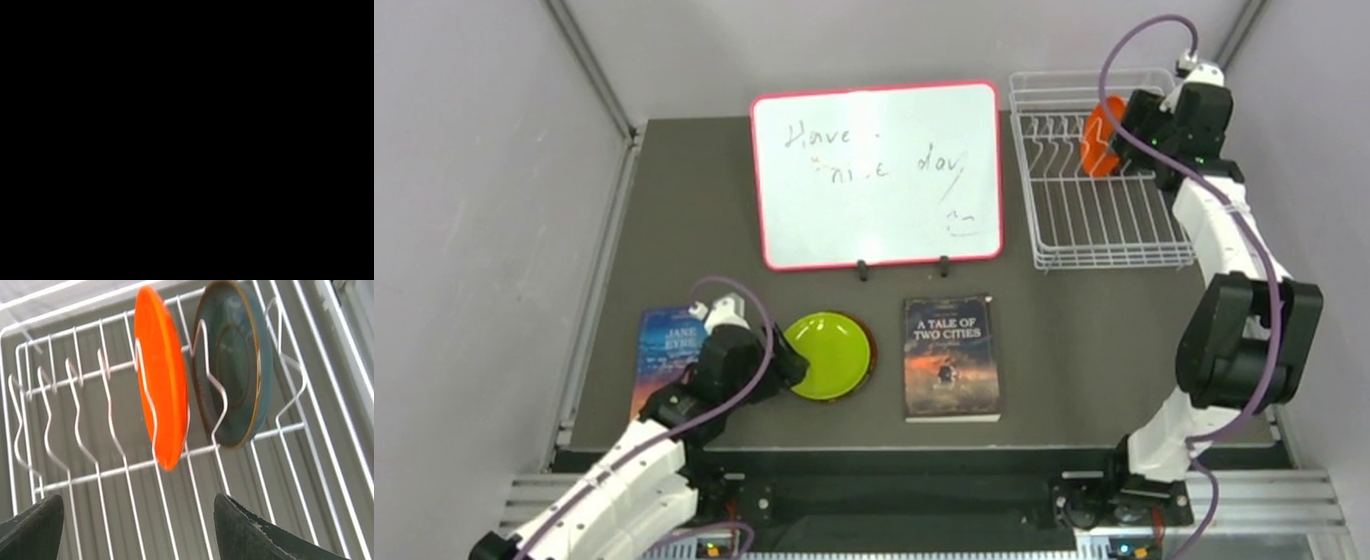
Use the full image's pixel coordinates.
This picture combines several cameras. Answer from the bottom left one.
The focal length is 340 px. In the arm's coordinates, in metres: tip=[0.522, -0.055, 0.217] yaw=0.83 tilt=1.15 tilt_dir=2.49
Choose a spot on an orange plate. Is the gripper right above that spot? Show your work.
Orange plate: pixel (163, 377)
Spot straight below the gripper: (179, 526)
Error right in the image ≈ 0.002 m
Error up in the image ≈ 0.098 m
Image right, in the arm's axes = (cos(yaw), sin(yaw)) = (cos(0.83), sin(0.83)) = (0.675, 0.738)
Image up, in the arm's axes = (-sin(yaw), cos(yaw)) = (-0.738, 0.675)
Move = error right × image right + error up × image up = 0.002 × (0.675, 0.738) + 0.098 × (-0.738, 0.675) = (-0.071, 0.068) m
Goal = tip + move = (0.522, -0.055) + (-0.071, 0.068) = (0.451, 0.013) m
Length of the move = √((-0.071)² + 0.068²) = 0.098 m
Lined up (within 0.02 m)? 0.098 ≥ 0.02, so no
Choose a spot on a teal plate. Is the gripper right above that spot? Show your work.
Teal plate: pixel (236, 361)
Spot straight below the gripper: (179, 526)
Error right in the image ≈ 0.058 m
Error up in the image ≈ 0.126 m
Image right, in the arm's axes = (cos(yaw), sin(yaw)) = (cos(0.83), sin(0.83)) = (0.675, 0.738)
Image up, in the arm's axes = (-sin(yaw), cos(yaw)) = (-0.738, 0.675)
Move = error right × image right + error up × image up = 0.058 × (0.675, 0.738) + 0.126 × (-0.738, 0.675) = (-0.054, 0.128) m
Goal = tip + move = (0.522, -0.055) + (-0.054, 0.128) = (0.468, 0.073) m
Length of the move = √((-0.054)² + 0.128²) = 0.139 m
Lined up (within 0.02 m)? 0.139 ≥ 0.02, so no
